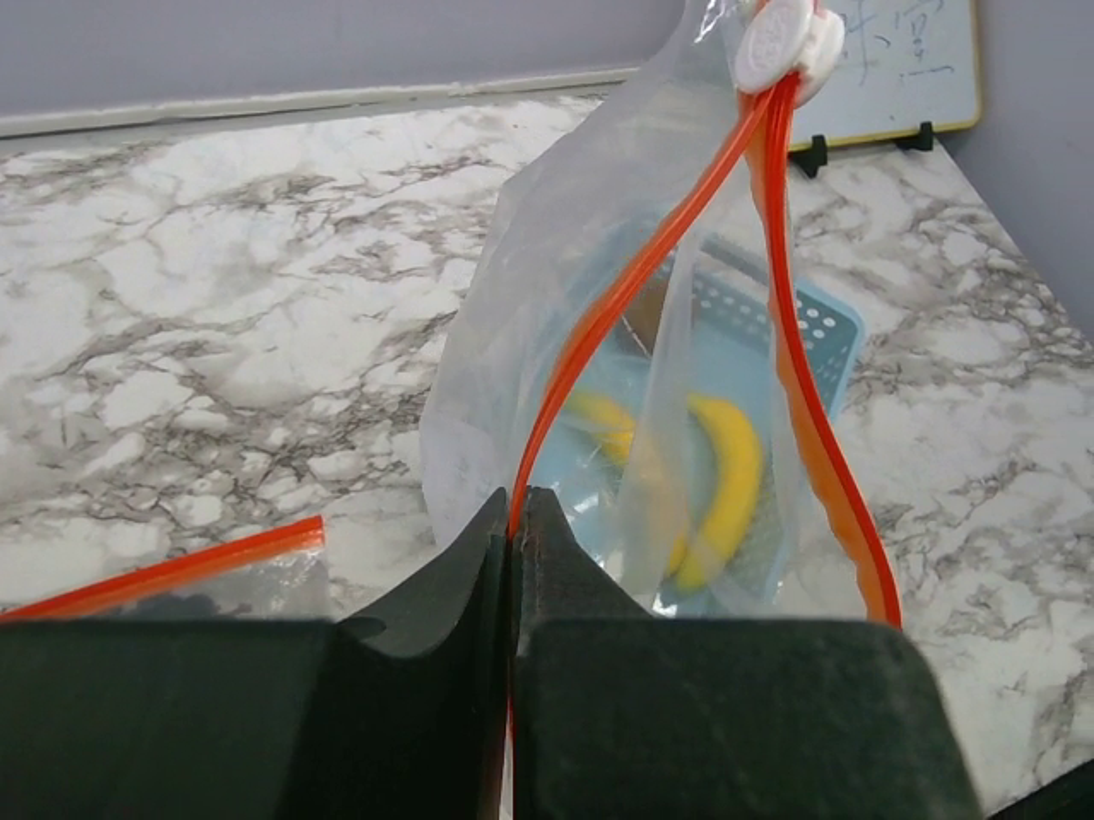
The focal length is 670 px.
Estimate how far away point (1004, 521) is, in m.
0.55
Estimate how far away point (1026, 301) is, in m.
0.67
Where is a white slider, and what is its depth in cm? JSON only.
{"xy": [788, 38], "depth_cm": 7.7}
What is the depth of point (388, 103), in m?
0.64
